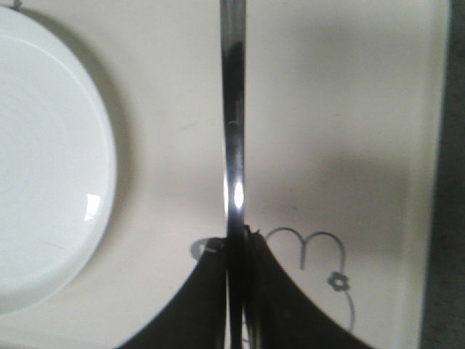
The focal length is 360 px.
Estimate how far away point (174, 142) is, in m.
0.21
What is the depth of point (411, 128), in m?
0.20
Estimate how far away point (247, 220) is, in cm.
20.9
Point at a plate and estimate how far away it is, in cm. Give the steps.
Location: (57, 149)
Opposite edges: (57, 39), (57, 291)
Size in pixels = 291 - 39 = 252 px
Physical size: about 13.9 cm
Distance = focal length * physical size / size in pixels = 360 * 13.9 / 252 = 19.9 cm
